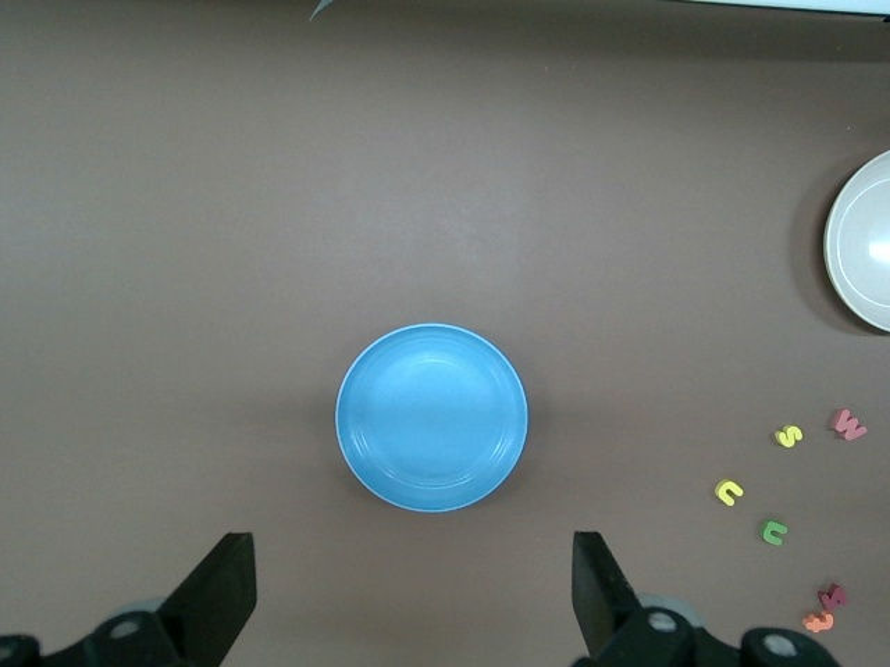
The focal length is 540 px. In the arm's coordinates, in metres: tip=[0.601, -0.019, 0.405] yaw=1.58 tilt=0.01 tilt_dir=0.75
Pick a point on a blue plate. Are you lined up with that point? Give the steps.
Blue plate: pixel (431, 402)
Where the gripper would land: (436, 361)
Error right in the image: about -0.006 m
Error up in the image: about -0.043 m
Image right, in the arm's axes = (cos(yaw), sin(yaw)) = (cos(1.58), sin(1.58)) = (-0.009, 1.000)
Image up, in the arm's axes = (-sin(yaw), cos(yaw)) = (-1.000, -0.009)
Move = error right * image right + error up * image up = -0.006 * (-0.009, 1.000) + (-0.043) * (-1.000, -0.009) = (0.043, -0.006) m
New position = tip + move = (0.601, -0.019) + (0.043, -0.006) = (0.644, -0.025) m
Length of the move = sqrt(0.043^2 + (-0.006)^2) = 0.043 m
Lined up (within 0.02 m)? 0.043 >= 0.02, so no
